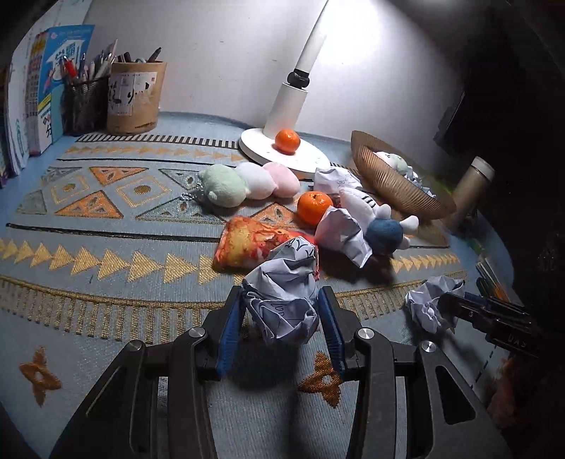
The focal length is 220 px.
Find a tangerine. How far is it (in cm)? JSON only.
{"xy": [313, 204], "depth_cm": 21.8}
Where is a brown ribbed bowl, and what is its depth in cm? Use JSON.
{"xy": [403, 195], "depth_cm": 29.8}
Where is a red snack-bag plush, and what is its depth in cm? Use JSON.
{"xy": [246, 244], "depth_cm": 16.0}
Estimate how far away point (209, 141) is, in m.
0.307
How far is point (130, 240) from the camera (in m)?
0.146
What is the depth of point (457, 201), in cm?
38.1
